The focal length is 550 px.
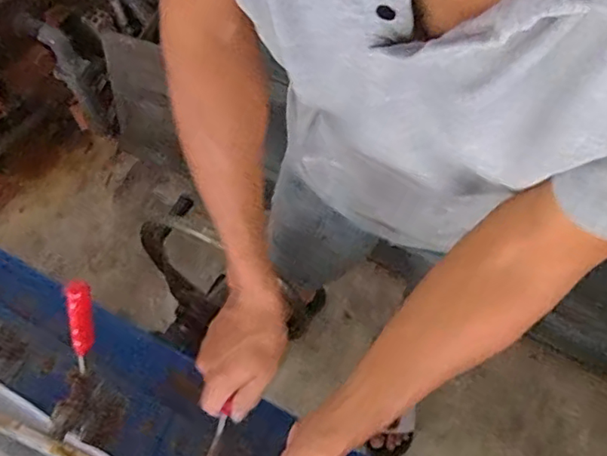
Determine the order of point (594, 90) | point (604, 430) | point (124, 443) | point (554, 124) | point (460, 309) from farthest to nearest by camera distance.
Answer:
1. point (604, 430)
2. point (124, 443)
3. point (460, 309)
4. point (554, 124)
5. point (594, 90)

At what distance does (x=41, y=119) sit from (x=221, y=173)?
53.77 inches

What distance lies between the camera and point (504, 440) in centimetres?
116.5

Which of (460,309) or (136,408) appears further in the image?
(136,408)

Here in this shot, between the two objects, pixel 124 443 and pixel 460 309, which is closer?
pixel 460 309

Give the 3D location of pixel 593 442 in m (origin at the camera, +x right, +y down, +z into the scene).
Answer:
(0.598, 0.439, 1.168)

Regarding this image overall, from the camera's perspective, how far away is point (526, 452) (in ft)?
3.802

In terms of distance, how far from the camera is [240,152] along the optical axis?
474mm

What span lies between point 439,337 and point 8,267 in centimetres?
47.4

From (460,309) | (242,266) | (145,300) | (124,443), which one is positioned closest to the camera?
(460,309)

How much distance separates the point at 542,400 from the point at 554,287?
93.1 cm

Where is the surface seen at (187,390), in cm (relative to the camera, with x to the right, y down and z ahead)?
(-13.4, 18.6, 65.2)

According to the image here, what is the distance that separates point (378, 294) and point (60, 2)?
50.48 inches

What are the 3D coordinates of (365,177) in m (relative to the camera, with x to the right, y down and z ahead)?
(0.068, -0.056, 0.605)

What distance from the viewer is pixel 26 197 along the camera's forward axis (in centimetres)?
153.5

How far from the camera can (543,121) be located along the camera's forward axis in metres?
0.289

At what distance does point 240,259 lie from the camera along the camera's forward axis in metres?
0.488

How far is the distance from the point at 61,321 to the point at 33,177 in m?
1.075

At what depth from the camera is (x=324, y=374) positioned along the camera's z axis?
1.298 m

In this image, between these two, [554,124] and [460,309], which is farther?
[460,309]

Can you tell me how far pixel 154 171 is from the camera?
1.529 metres

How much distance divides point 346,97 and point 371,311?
39.02 inches

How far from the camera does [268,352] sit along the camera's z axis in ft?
1.632
